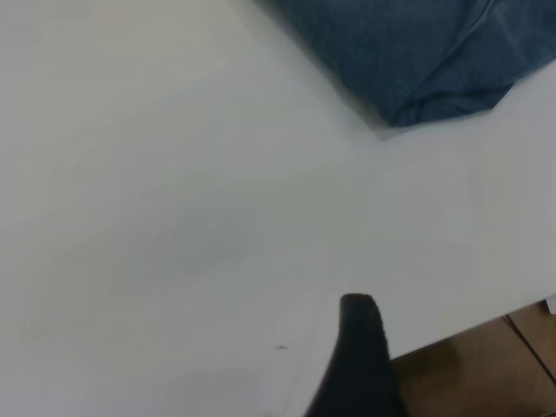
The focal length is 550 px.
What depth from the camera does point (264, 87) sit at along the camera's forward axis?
18.72 inches

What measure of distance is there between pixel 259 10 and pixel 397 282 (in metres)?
0.27

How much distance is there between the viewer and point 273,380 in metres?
0.39

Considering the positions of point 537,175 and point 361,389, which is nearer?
point 361,389

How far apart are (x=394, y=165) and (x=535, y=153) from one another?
0.12 meters

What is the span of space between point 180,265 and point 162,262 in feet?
0.04

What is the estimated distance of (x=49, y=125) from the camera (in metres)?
0.46

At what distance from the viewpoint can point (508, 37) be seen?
18.43 inches

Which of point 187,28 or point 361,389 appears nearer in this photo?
point 361,389

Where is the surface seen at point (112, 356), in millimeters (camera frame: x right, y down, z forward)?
(-117, 105, 395)

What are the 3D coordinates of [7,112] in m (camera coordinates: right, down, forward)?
(-0.221, -0.079, 0.462)

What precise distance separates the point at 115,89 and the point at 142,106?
1.12 inches

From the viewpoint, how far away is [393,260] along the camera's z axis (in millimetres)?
421

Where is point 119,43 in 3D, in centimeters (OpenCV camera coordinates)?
(-13.7, -14.3, 48.8)

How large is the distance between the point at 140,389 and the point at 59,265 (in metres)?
0.11

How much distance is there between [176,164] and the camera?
1.472 ft

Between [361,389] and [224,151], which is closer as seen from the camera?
[361,389]

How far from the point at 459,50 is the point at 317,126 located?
0.13m

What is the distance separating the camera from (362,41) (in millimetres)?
458

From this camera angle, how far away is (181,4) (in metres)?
0.50

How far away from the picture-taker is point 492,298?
0.41 metres
